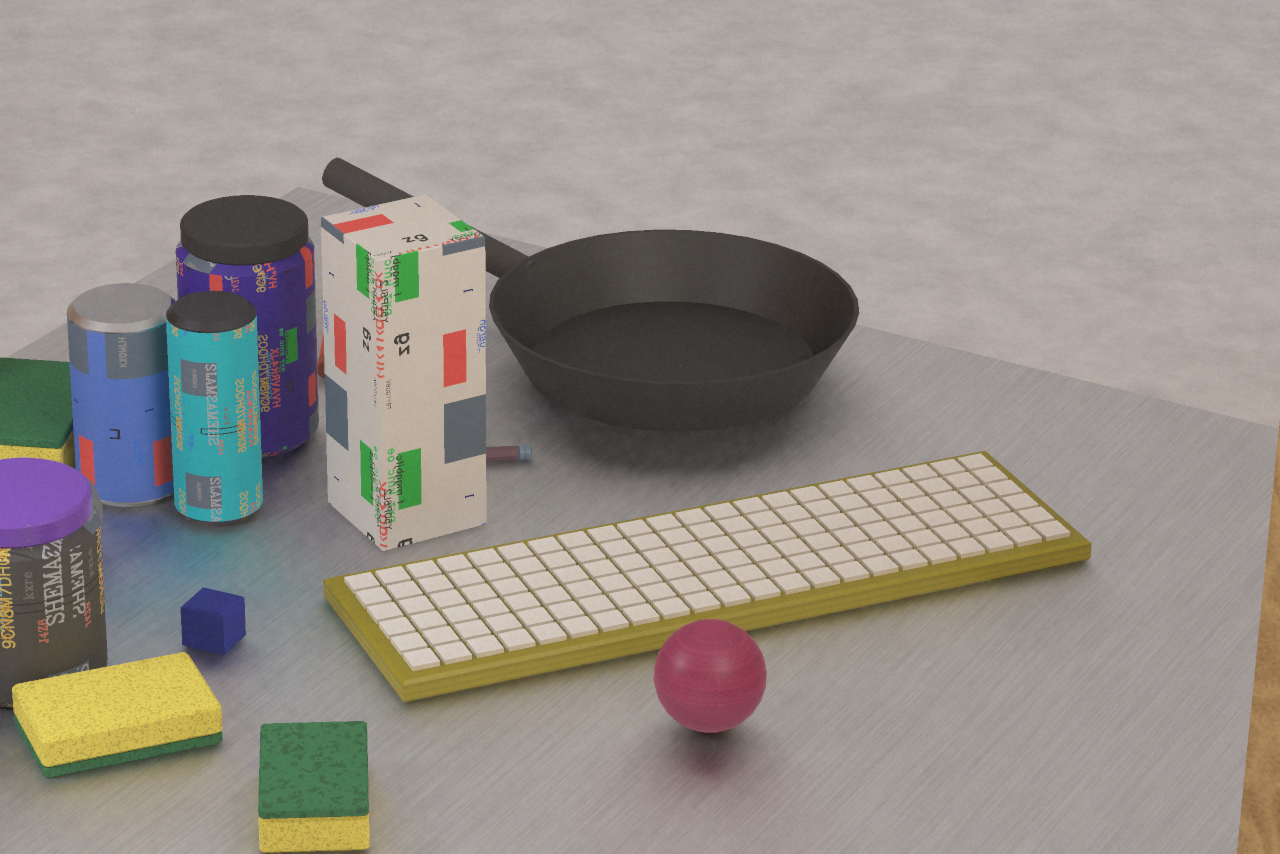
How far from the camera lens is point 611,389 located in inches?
93.51

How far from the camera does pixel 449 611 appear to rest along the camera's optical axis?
2.154m

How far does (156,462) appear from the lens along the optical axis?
2.288 metres

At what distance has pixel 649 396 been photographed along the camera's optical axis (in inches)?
93.37

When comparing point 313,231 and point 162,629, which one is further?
point 313,231

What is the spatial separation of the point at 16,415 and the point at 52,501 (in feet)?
0.916

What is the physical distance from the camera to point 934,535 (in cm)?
224.4

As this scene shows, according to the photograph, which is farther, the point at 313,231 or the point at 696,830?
the point at 313,231

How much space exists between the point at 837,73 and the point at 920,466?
7.998 feet

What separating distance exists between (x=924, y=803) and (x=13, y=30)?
303.6 centimetres

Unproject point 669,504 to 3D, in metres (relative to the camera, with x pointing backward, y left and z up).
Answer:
(-2.311, -0.018, -0.047)

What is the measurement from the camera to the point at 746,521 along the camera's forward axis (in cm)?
225.7

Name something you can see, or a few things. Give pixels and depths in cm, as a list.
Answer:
- can [214, 407]: 223.9 cm
- keyboard [698, 573]: 219.9 cm

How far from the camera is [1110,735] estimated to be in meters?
2.076

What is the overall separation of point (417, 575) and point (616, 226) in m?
2.115

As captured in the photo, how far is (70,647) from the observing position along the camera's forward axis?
81.71 inches

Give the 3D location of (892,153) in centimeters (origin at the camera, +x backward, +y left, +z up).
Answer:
(-448.6, -29.7, 32.2)
